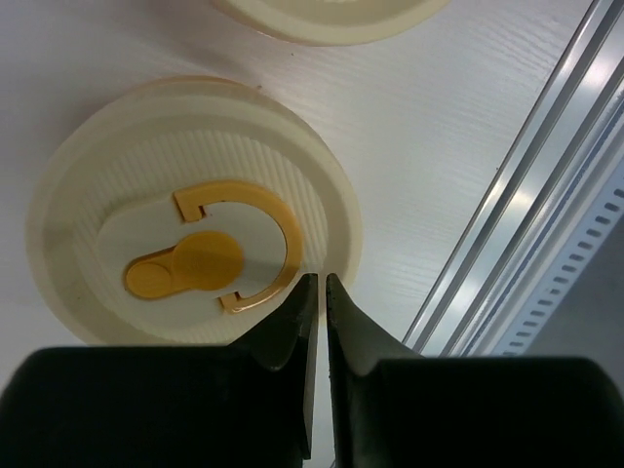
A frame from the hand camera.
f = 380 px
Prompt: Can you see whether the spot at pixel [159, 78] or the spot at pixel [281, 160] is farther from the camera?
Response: I'd go with the spot at pixel [159, 78].

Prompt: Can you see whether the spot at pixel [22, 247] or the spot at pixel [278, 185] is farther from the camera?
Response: I'd go with the spot at pixel [22, 247].

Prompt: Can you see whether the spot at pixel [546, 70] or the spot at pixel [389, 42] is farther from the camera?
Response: I'd go with the spot at pixel [546, 70].

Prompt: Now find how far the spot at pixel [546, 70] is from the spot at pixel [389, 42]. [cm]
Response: That's roughly 10.1 cm.

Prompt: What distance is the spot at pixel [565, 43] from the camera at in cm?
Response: I'd estimate 21.0 cm.

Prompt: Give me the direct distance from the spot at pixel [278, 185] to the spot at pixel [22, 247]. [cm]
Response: Looks like 13.6 cm.

